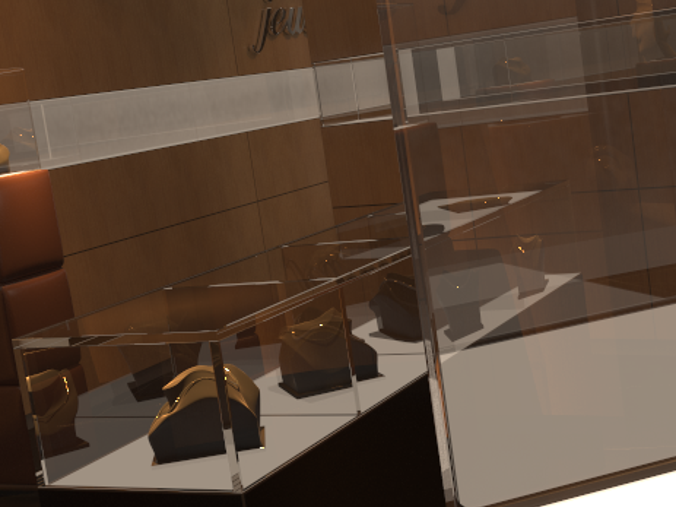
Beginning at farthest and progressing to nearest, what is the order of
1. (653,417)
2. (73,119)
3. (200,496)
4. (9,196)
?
(73,119) → (9,196) → (200,496) → (653,417)

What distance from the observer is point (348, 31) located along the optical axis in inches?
311

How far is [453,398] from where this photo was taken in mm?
635

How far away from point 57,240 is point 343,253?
9.62ft

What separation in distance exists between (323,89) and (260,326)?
5217 mm

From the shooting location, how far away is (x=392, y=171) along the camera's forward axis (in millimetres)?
7891

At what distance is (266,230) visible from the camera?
9.60 metres

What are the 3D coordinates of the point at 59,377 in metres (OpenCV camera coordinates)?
(-0.66, 0.30, 3.12)

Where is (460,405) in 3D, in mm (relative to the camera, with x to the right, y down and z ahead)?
(60, 74, 627)

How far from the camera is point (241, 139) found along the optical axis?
9383 mm

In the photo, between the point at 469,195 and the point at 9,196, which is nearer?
the point at 469,195

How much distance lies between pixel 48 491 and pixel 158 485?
13.0 inches

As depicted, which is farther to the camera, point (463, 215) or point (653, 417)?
point (463, 215)

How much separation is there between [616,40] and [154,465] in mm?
2713

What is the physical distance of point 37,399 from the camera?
3.16m

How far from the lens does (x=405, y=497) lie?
3.61m

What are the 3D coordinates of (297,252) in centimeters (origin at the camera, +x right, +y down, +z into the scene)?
(-13, 0, 402)

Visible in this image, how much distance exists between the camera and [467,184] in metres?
0.57

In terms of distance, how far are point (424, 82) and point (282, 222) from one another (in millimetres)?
9216

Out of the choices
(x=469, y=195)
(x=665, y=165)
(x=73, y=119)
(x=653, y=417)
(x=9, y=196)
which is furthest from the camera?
(x=73, y=119)

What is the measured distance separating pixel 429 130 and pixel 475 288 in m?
0.08

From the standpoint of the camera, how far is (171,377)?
2955 millimetres

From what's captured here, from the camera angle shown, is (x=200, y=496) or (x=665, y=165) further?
(x=200, y=496)
